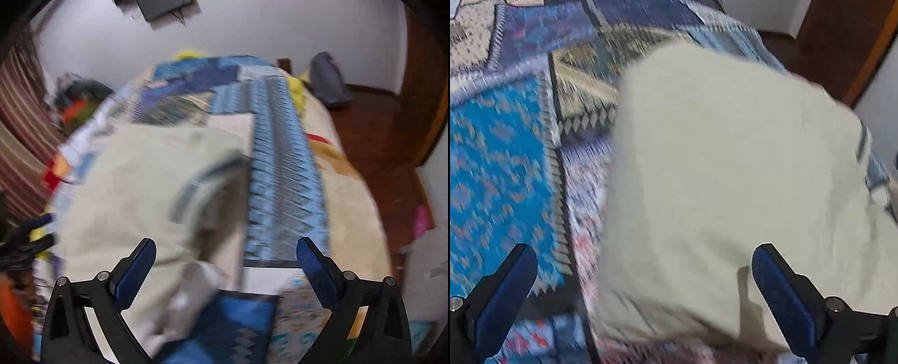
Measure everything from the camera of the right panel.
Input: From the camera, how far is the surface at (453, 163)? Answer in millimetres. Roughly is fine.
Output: 252
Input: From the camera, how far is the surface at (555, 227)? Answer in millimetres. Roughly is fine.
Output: 237
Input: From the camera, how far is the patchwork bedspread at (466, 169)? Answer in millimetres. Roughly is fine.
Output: 254
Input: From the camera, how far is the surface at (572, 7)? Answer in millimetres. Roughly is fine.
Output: 483
